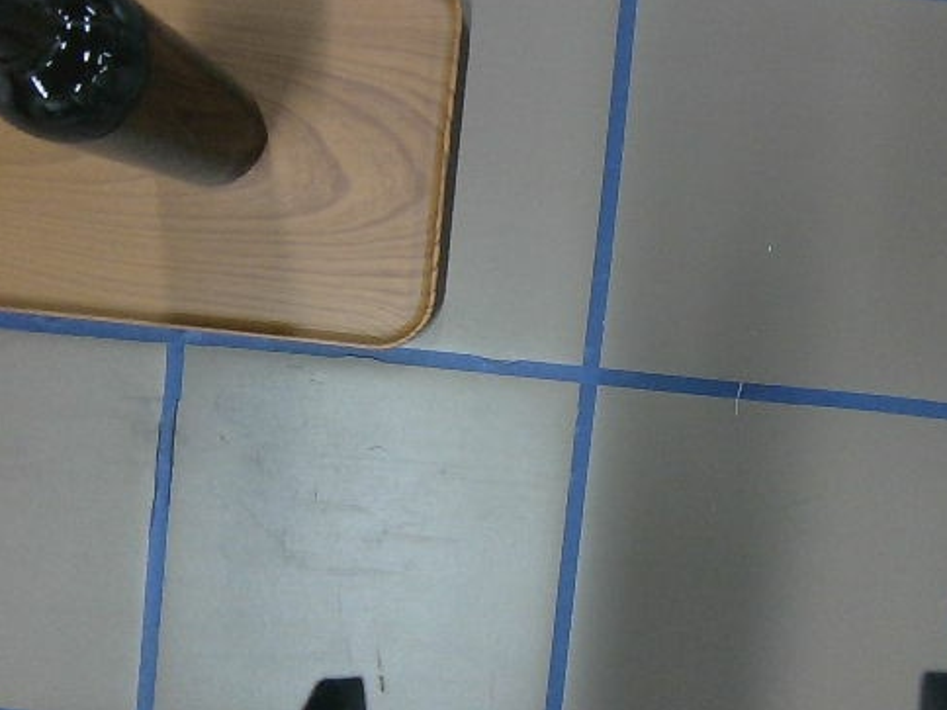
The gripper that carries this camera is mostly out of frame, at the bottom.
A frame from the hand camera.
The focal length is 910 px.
- What distance lies between the light-brown wood-grain tray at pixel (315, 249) and the tips of the gripper?
- about 16.4 inches
